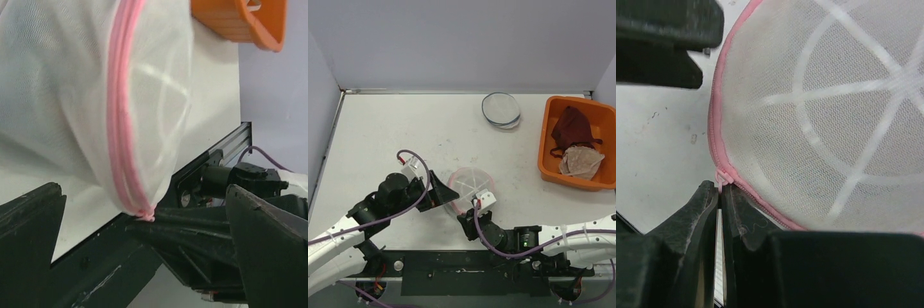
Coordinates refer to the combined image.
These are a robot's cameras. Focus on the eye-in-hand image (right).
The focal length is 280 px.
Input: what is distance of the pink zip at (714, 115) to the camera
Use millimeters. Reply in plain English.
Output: Roughly 139 mm.
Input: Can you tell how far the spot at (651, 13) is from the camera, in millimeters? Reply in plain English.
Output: 74 mm or so.
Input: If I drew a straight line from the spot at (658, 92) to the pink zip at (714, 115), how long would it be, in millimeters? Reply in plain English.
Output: I get 213 mm.
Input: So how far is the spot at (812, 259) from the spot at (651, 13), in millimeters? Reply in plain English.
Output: Best guess: 76 mm.
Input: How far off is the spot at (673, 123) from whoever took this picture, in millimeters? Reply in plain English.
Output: Maybe 299 mm.
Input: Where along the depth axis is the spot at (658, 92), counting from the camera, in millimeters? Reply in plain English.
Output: About 316 mm from the camera.
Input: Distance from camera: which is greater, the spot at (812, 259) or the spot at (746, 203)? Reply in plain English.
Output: The spot at (746, 203) is the more distant one.
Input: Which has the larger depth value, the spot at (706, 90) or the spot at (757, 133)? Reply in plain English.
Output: My answer is the spot at (706, 90).
